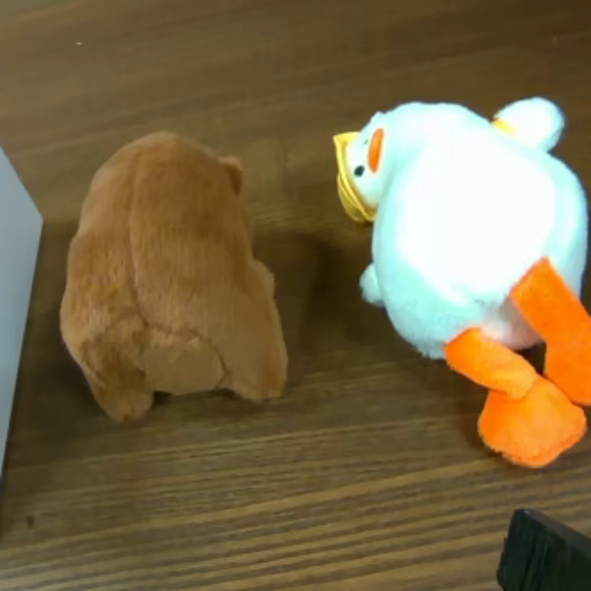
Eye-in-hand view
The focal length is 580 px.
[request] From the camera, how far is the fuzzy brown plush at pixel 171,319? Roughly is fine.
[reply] Roughly 19 cm from the viewpoint.
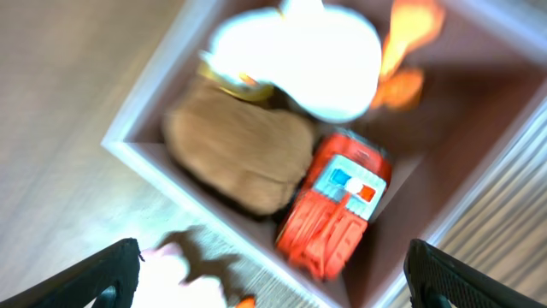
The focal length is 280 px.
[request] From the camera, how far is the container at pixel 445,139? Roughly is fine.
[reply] Roughly 23 cm from the viewpoint.
